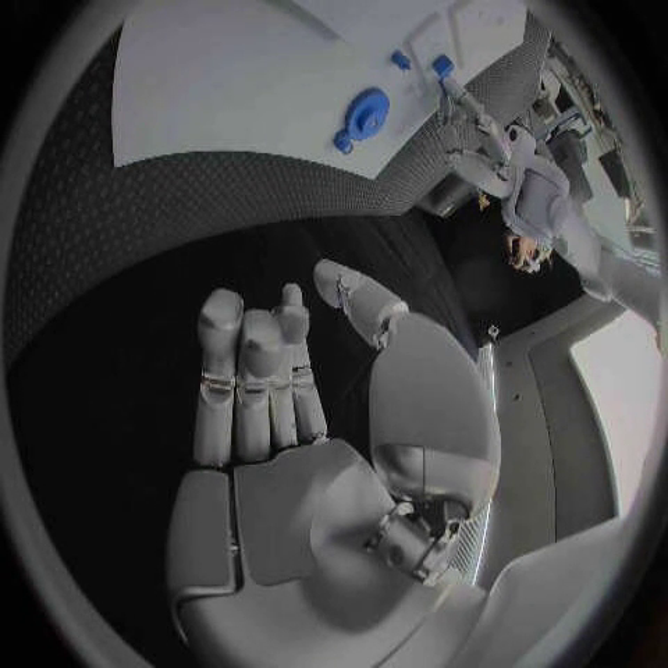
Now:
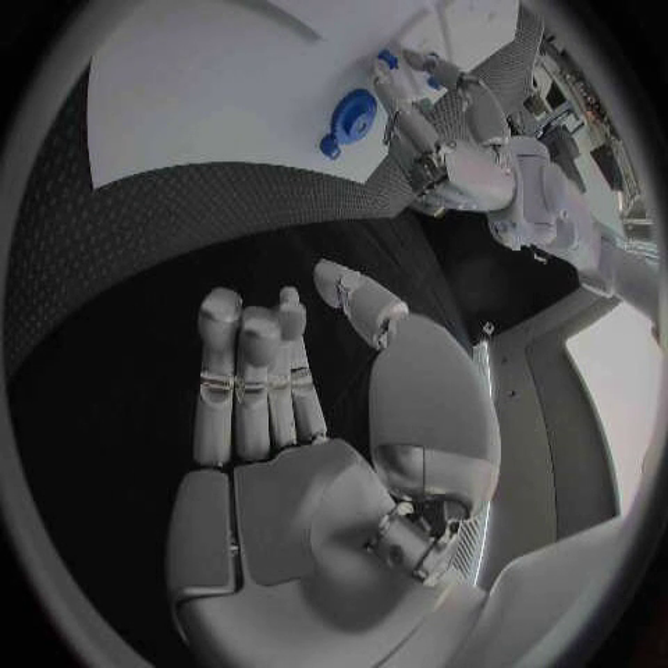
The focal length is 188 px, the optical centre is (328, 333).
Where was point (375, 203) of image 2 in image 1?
[383, 200]
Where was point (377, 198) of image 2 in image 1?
[386, 195]
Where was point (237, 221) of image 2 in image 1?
[250, 211]
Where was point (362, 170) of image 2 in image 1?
[372, 166]
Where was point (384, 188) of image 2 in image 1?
[393, 185]
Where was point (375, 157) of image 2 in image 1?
[385, 155]
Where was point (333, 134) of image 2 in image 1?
[346, 129]
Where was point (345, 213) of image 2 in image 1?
[354, 208]
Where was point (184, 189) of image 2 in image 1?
[201, 176]
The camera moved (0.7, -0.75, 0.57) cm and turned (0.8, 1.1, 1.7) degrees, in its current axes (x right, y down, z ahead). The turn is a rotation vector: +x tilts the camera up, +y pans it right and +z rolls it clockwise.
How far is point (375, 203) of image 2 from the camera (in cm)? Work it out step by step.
Match in image 1: (383, 200)
Lens distortion: too large to triangulate
Estimated depth ≈ 47.2 cm
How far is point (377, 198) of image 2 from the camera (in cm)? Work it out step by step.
Match in image 1: (386, 195)
Lens distortion: too large to triangulate
Estimated depth ≈ 44.6 cm
